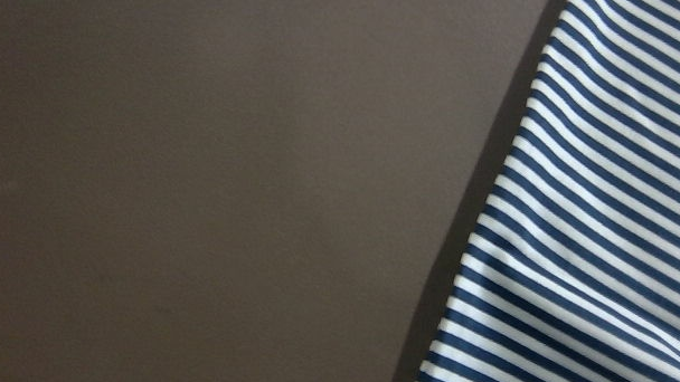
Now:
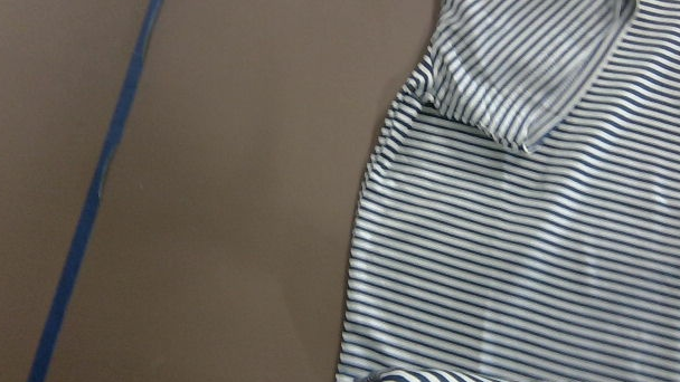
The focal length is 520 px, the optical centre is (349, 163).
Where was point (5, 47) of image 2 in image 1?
out of view
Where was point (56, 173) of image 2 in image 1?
out of view
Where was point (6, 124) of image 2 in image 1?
out of view
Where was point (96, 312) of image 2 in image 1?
out of view
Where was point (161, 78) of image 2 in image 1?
out of view
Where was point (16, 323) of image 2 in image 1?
out of view
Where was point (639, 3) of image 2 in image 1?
out of view
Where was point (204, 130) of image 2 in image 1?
out of view
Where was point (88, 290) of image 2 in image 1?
out of view
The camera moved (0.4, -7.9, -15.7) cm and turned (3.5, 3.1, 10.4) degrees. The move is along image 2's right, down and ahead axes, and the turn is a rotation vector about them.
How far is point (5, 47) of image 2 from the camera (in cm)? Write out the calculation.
Match in image 1: out of view, so can't triangulate
Depth ≈ 35.3 cm
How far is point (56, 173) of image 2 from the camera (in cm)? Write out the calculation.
Match in image 1: out of view, so can't triangulate
Depth ≈ 33.7 cm
